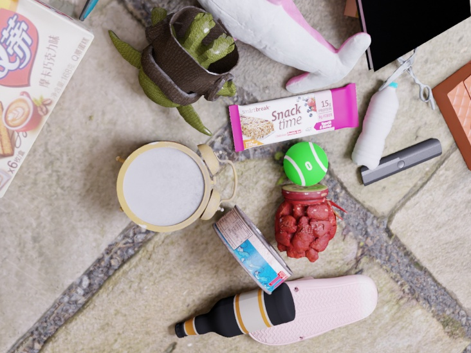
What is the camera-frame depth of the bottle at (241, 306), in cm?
88.6
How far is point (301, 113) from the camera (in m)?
0.860
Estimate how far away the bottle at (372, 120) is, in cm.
90.3
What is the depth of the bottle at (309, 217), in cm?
88.9
